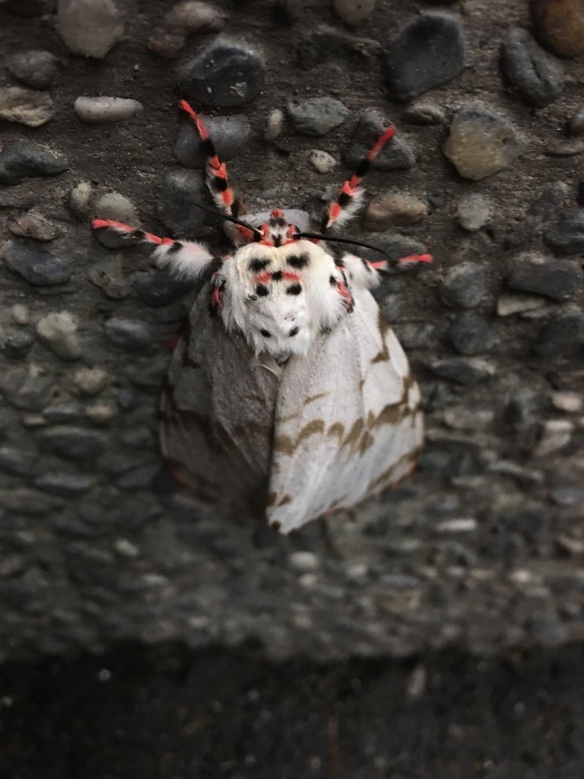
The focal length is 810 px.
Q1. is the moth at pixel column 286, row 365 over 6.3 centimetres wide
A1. no

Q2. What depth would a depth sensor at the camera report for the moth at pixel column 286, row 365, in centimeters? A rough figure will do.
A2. 12

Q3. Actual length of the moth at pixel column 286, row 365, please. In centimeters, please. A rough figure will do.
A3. 6

